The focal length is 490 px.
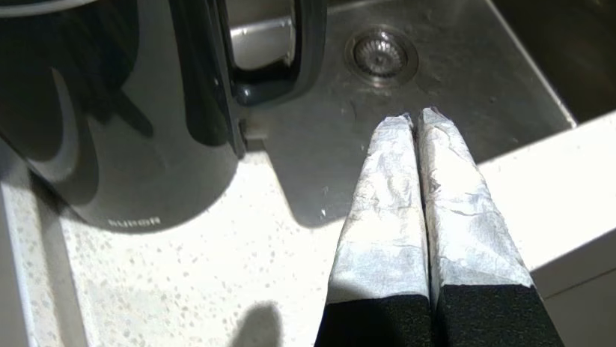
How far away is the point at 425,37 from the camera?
74.5 centimetres

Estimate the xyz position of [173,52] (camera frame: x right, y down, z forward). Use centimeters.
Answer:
(-6.0, -5.5, 22.8)

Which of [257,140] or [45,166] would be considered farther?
[257,140]

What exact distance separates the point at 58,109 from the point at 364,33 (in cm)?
58.6

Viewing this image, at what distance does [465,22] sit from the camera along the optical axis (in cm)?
76.3

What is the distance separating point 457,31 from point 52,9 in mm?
689

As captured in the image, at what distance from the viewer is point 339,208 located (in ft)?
2.04

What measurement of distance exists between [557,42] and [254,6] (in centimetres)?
44.7

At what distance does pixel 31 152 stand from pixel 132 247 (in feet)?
0.39

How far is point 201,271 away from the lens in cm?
35.7

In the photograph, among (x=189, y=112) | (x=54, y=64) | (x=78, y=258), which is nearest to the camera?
(x=54, y=64)

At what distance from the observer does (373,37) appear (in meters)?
0.74

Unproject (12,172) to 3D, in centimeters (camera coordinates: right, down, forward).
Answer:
(-18.1, -0.1, 32.6)

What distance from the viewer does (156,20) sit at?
206 mm

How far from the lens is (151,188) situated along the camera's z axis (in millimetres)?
309

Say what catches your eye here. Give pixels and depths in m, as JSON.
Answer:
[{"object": "electric kettle", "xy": [78, 68], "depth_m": 0.201}, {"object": "sink", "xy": [526, 31], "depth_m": 0.727}]

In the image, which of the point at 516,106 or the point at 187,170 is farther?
the point at 516,106

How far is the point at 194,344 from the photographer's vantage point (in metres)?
0.34
